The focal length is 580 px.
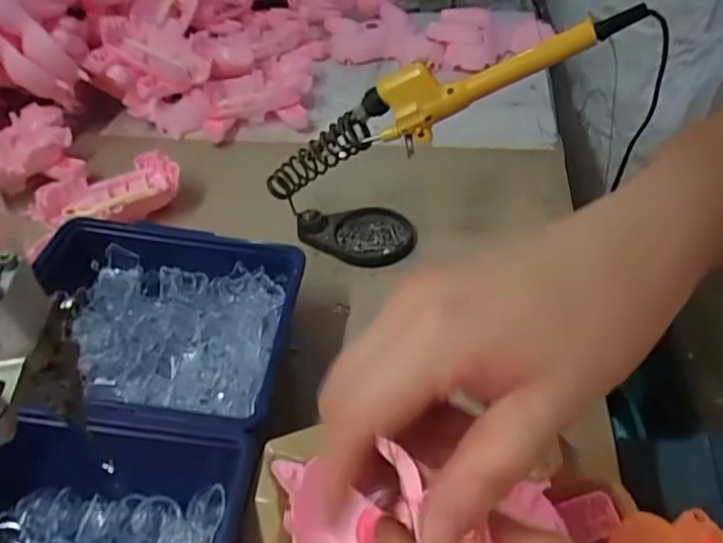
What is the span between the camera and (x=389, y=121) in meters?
0.41

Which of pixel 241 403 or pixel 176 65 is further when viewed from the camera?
pixel 176 65

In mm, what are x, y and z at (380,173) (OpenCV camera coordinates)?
(16, -85, 501)

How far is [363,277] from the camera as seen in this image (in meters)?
0.45

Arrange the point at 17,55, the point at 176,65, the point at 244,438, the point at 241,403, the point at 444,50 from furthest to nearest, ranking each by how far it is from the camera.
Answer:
the point at 444,50 > the point at 176,65 > the point at 17,55 > the point at 241,403 > the point at 244,438

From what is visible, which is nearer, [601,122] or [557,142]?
[557,142]

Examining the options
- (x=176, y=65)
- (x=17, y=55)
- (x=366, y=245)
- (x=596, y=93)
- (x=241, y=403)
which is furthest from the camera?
(x=596, y=93)

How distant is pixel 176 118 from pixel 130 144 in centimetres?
5.7

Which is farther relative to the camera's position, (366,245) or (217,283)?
(366,245)

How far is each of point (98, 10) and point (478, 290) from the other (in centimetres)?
69.6

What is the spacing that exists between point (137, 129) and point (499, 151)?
0.39 metres

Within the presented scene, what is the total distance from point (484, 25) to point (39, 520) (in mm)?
674

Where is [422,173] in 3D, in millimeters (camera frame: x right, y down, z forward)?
(54, -85, 507)

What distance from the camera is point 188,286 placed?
39.8 cm

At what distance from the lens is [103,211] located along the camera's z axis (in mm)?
503

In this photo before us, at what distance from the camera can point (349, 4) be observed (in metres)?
0.76

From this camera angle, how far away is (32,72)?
55.2 centimetres

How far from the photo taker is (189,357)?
1.246 feet

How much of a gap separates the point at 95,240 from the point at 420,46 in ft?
1.58

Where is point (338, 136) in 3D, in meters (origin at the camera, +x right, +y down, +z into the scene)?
(-0.017, -0.098, 0.421)

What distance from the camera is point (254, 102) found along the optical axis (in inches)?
24.56

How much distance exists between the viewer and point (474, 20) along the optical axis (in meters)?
0.71

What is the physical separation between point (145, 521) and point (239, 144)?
410 millimetres
